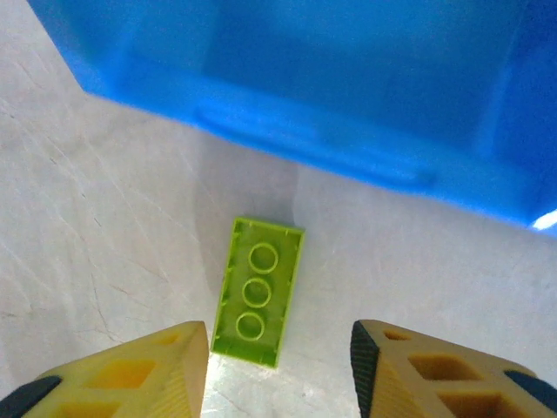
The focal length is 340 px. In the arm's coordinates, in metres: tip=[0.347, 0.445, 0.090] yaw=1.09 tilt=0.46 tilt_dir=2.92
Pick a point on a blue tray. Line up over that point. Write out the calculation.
Blue tray: at (347, 131)
Going straight down, the gripper lands at: (295, 287)
Offset right in the image ≈ 0.020 m
Offset up in the image ≈ 0.058 m
Image right, in the arm's axes = (cos(yaw), sin(yaw)) = (cos(1.09), sin(1.09)) = (0.462, 0.887)
Image up, in the arm's axes = (-sin(yaw), cos(yaw)) = (-0.887, 0.462)
Move = offset right * image right + offset up * image up = 0.020 * (0.462, 0.887) + 0.058 * (-0.887, 0.462) = (-0.042, 0.045) m
Goal = tip + move = (0.347, 0.445) + (-0.042, 0.045) = (0.305, 0.490) m
Length of the move = sqrt((-0.042)^2 + 0.045^2) = 0.062 m
Lined up already (within 0.02 m)? 0.062 >= 0.02, so no
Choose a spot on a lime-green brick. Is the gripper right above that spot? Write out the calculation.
Lime-green brick: at (258, 289)
Going straight down, the gripper lands at: (295, 287)
Offset right in the image ≈ -0.017 m
Offset up in the image ≈ -0.001 m
Image right, in the arm's axes = (cos(yaw), sin(yaw)) = (cos(1.09), sin(1.09)) = (0.462, 0.887)
Image up, in the arm's axes = (-sin(yaw), cos(yaw)) = (-0.887, 0.462)
Move = offset right * image right + offset up * image up = -0.017 * (0.462, 0.887) + (-0.001) * (-0.887, 0.462) = (-0.007, -0.016) m
Goal = tip + move = (0.347, 0.445) + (-0.007, -0.016) = (0.340, 0.429) m
Length of the move = sqrt((-0.007)^2 + (-0.016)^2) = 0.017 m
Lined up (within 0.02 m)? 0.017 < 0.02, so yes
